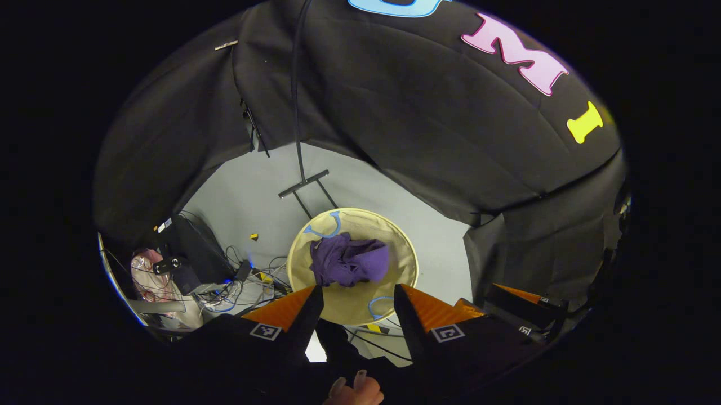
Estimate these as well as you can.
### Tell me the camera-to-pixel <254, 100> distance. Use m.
0.650 meters from the camera.

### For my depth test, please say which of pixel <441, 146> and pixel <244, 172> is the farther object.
pixel <244, 172>

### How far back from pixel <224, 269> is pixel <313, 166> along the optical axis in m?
Estimated 0.448 meters.

